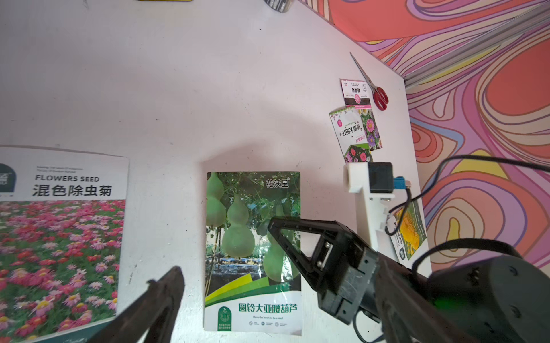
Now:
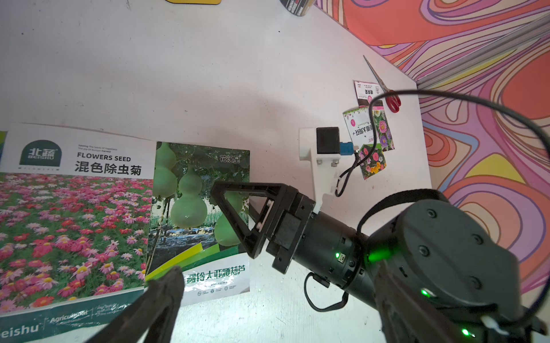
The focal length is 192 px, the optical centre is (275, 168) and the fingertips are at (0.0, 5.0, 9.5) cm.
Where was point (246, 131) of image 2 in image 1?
[227, 138]
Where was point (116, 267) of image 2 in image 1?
[83, 298]
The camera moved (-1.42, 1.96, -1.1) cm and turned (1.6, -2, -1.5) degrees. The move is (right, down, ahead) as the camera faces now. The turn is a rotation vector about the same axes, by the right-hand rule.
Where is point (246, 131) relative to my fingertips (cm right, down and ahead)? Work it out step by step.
In image 1: (227, 138)
Lens distortion: small
Corrected for the turn = (227, 138) rotated by (-1.6, 2, 1.5) degrees = (235, 143)
Parallax in y = 143 - 131 = 12 px
Pixels from centre = 143 - 168 = -25 px
Depth = (focal length · move down - pixels from centre · move ahead) / parallax = (192 · 1.96 - (-25) · (-1.1)) / 12 = (376.32 - 27.5) / 12 = 348.82 / 12 = 29.1 cm
Right of the camera ≈ -4.4 cm
Down from the camera ≈ -5.3 cm
Offset = (right, down, depth) - fingertips = (-4.4, -5.3, 29.1) - (0.0, 5.0, 9.5) = (-4.4, -10.3, 19.6) cm
Between the fingers? no
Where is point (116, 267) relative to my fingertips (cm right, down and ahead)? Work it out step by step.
In image 1: (83, 298)
Lens distortion: small
Corrected for the turn = (83, 298) rotated by (-1.6, 2, 1.5) degrees = (89, 296)
Parallax in y = 296 - 267 = 29 px
Pixels from centre = 296 - 168 = 128 px
Depth = (focal length · move down - pixels from centre · move ahead) / parallax = (192 · 1.96 - 128 · (-1.1)) / 29 = (376.32 - (-140.8)) / 29 = 517.12 / 29 = 17.8 cm
Right of the camera ≈ -14.8 cm
Down from the camera ≈ 8.6 cm
Offset = (right, down, depth) - fingertips = (-14.8, 8.6, 17.8) - (0.0, 5.0, 9.5) = (-14.8, 3.6, 8.3) cm
Between the fingers? no
